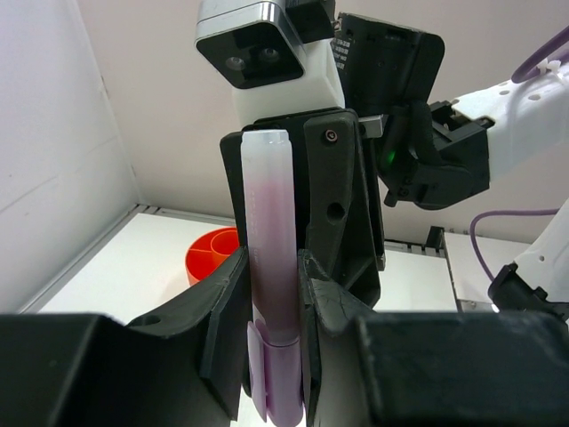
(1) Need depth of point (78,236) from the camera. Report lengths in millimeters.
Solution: about 721 mm
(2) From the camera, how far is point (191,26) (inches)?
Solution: about 24.9 in
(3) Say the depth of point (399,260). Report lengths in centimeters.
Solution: about 69.7 cm
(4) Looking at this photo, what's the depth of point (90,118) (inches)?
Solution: about 28.0 in
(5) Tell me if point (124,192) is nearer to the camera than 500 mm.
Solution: no
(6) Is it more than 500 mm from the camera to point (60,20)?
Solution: yes
